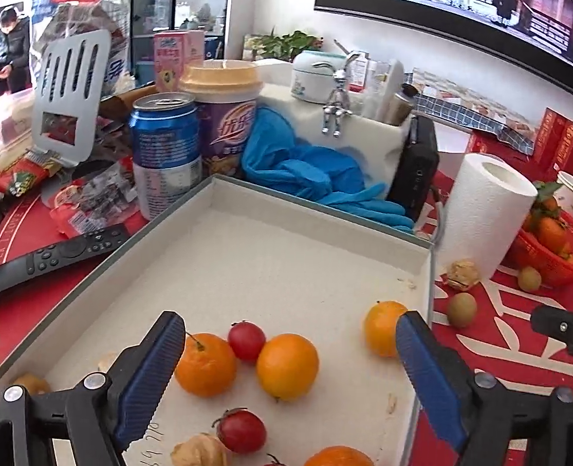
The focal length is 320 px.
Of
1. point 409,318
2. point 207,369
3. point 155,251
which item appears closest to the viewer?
point 409,318

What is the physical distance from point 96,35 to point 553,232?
1.608ft

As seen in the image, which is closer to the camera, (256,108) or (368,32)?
(256,108)

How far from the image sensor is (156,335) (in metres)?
0.091

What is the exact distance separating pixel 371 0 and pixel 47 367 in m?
1.933

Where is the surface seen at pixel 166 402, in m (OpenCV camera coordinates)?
(-0.067, 0.095, 0.150)

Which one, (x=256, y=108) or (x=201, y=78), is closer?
(x=201, y=78)

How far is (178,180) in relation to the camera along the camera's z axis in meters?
0.251

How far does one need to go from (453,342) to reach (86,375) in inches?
10.02

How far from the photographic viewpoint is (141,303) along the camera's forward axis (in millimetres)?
203

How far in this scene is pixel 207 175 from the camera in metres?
0.305

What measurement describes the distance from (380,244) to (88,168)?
33.6 centimetres

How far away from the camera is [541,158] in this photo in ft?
3.713

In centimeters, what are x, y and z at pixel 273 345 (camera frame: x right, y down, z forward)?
(-0.7, 5.9, 15.8)

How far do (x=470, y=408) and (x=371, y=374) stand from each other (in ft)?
0.415

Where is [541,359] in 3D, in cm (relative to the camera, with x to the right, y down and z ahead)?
(21.7, 10.8, 18.7)

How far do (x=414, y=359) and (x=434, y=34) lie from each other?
6.097 feet

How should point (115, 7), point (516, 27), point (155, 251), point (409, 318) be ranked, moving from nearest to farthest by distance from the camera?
point (409, 318)
point (155, 251)
point (115, 7)
point (516, 27)

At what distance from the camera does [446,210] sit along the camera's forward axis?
27.1cm

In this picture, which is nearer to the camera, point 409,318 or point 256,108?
point 409,318

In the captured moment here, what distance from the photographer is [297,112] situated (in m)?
0.298

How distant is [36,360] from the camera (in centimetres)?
13.5

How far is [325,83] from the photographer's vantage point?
0.271m
